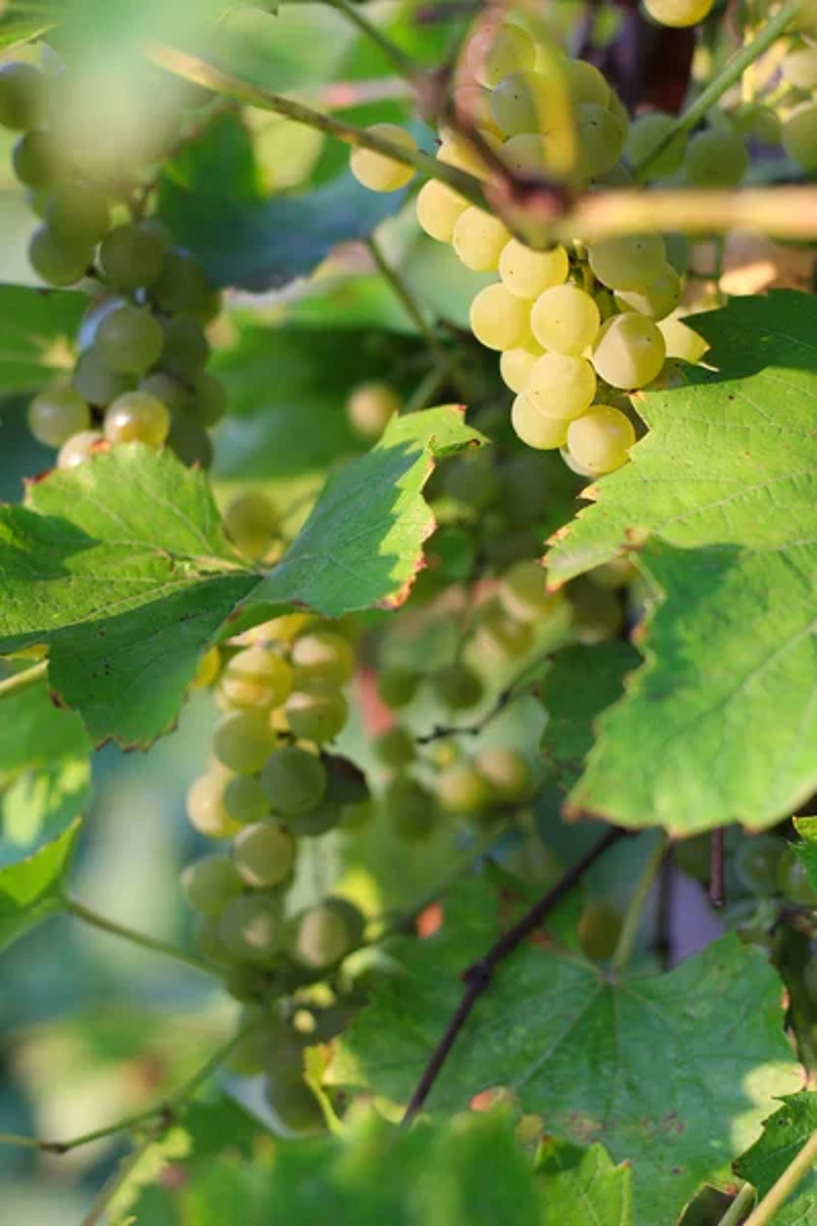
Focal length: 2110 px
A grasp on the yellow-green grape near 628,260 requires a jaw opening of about 1.4 cm.
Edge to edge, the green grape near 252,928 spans 1.5 cm.
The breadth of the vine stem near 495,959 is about 0.4 cm.
